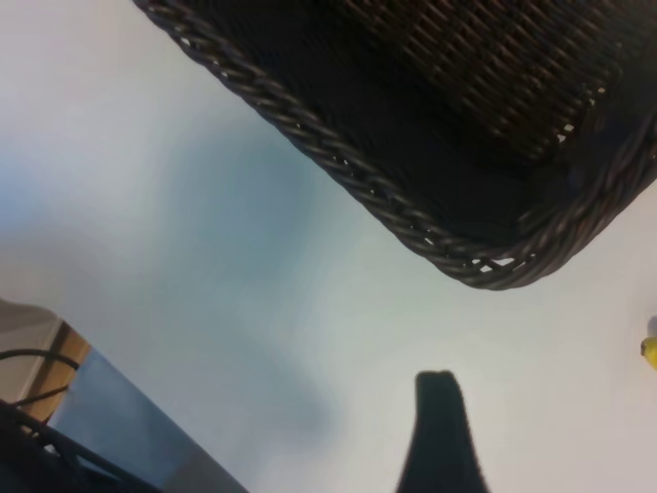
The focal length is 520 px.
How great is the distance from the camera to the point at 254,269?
0.309 m

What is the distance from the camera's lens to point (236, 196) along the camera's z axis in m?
0.311

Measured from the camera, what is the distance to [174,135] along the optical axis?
1.063 ft

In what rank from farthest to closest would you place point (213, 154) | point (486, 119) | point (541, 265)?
point (213, 154) > point (486, 119) > point (541, 265)

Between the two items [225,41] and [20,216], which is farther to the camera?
[20,216]

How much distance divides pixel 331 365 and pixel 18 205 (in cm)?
24.3

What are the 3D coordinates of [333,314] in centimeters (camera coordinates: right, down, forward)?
(0.1, 4.5, 29.4)

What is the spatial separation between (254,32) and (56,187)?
0.198m

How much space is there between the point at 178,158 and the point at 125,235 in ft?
0.202

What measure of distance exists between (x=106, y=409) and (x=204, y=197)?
0.269 m

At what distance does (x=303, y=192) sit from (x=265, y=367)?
0.343 ft

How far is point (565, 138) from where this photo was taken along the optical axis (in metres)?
0.245

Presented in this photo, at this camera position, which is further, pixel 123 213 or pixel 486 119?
pixel 123 213

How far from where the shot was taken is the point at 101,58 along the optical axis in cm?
34.0

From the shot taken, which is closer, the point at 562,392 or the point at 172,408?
the point at 562,392

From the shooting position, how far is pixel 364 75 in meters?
0.258

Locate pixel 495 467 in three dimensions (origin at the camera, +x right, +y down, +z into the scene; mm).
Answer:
(83, 118, 269)

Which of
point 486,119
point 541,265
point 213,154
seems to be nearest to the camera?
point 541,265

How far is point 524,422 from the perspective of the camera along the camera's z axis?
0.868 feet

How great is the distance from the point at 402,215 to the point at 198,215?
15.5cm

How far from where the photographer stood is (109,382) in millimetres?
473

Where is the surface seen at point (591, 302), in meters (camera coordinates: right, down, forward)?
(0.124, 0.032, 0.253)

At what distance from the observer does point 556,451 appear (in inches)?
10.24
